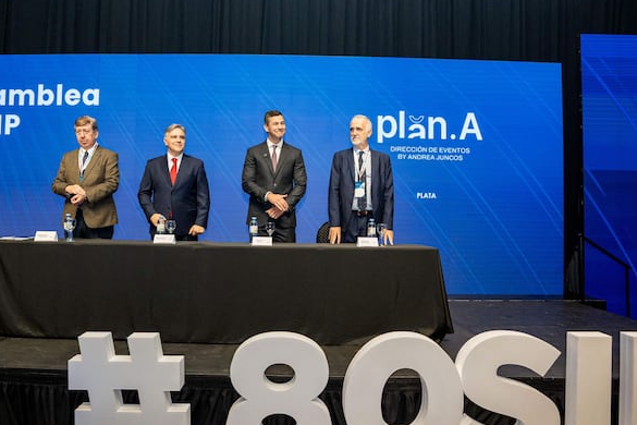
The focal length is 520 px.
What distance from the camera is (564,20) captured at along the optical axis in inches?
229

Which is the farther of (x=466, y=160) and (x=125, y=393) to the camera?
(x=466, y=160)

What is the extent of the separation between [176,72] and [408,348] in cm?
474

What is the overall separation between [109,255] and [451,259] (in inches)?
147

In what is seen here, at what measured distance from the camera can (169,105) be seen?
541cm

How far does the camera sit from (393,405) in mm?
2085

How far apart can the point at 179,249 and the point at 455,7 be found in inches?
178

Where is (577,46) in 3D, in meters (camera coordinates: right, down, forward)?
(2.77, -1.77, 5.69)

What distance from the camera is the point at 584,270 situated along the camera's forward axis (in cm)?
535

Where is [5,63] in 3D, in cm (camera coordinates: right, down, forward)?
(-325, -155, 544)

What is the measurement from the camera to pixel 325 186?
5415 mm

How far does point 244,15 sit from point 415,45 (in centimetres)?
187

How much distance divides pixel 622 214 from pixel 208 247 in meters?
4.72

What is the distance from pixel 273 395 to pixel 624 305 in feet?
17.1

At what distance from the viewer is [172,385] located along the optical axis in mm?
1397

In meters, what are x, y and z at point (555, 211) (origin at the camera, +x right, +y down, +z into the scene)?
(2.47, 0.00, 5.47)

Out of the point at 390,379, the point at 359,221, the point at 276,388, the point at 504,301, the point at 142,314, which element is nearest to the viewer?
the point at 276,388

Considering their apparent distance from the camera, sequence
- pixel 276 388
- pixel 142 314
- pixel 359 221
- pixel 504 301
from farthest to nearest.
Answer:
pixel 504 301
pixel 359 221
pixel 142 314
pixel 276 388

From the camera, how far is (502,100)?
549 cm

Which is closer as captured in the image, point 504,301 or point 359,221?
point 359,221

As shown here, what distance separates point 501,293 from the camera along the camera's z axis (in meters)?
5.38

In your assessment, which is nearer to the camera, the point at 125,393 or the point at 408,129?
the point at 125,393

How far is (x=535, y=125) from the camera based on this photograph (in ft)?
18.1
